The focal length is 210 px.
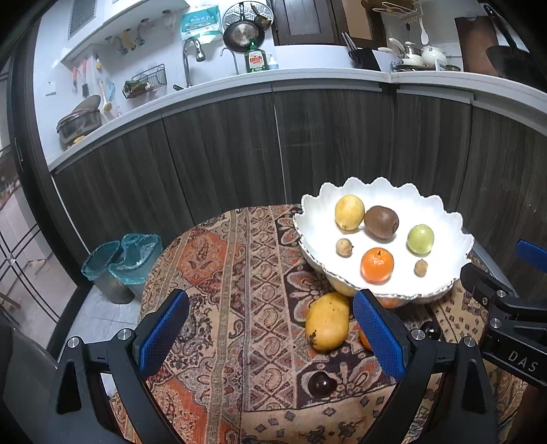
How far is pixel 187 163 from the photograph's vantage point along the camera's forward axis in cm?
70.8

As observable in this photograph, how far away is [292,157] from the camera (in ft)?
2.332

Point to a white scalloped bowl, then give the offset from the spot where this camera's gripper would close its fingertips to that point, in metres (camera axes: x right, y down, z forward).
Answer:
(451, 225), offset (0.296, -0.045, 0.120)

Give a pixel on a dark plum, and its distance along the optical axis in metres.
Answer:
(321, 382), 0.154 metres

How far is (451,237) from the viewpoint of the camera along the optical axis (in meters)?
0.244

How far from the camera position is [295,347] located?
0.208 m

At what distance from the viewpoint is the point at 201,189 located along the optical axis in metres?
0.774

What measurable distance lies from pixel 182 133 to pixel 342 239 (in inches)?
25.66

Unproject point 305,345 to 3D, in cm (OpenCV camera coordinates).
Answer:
(3.9, 12.7, 20.9)

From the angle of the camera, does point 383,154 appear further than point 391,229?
Yes

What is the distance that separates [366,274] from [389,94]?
70.0cm

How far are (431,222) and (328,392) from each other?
1.049 ft

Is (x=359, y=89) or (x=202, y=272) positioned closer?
(x=202, y=272)

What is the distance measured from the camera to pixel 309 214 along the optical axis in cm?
33.7

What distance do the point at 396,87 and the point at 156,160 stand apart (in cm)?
93.2

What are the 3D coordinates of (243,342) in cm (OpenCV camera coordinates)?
(-3.2, 12.6, 21.6)

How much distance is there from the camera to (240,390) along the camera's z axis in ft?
0.558

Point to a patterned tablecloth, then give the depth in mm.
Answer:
(232, 273), 315 mm

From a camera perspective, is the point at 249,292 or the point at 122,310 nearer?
the point at 249,292

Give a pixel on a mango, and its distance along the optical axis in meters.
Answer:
[327, 321], 0.197 meters

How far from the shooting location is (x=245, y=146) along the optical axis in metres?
0.685
